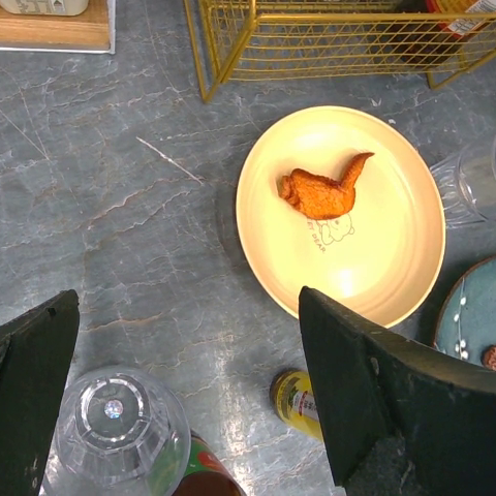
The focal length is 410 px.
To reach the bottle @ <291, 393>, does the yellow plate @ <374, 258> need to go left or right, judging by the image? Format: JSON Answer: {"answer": "left"}
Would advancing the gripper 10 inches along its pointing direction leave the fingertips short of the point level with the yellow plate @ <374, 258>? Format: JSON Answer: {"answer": false}
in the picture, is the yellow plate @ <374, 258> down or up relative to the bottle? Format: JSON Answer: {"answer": "up"}
